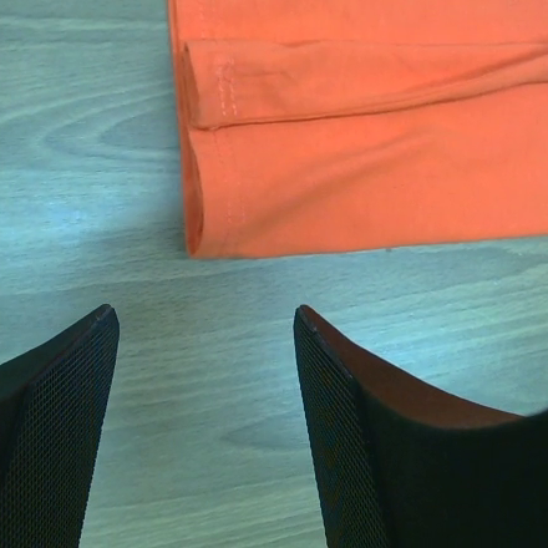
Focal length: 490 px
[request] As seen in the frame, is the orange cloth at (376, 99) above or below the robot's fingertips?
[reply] above
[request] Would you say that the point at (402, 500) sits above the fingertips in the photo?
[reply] no
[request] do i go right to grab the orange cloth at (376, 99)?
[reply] yes
